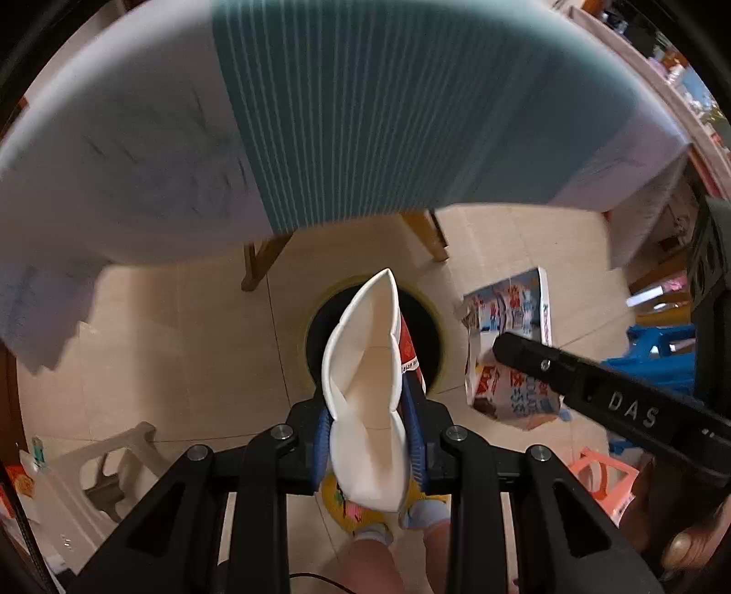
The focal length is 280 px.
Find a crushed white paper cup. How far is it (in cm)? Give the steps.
Location: (366, 379)
Edges: (323, 394), (401, 390)
Size in pixels = sqrt((401 - 323)**2 + (394 - 390)**2) = 78 px
Actual size ~ 2.6 cm
Depth = focal length * actual size / size in pixels = 280 * 2.6 / 78 = 9.3 cm
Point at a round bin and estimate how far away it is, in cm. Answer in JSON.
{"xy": [303, 338], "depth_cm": 40.8}
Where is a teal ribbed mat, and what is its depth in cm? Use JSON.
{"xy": [389, 114], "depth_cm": 9.8}
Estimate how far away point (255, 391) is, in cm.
61.3
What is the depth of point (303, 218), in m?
0.158
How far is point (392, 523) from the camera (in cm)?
54.1
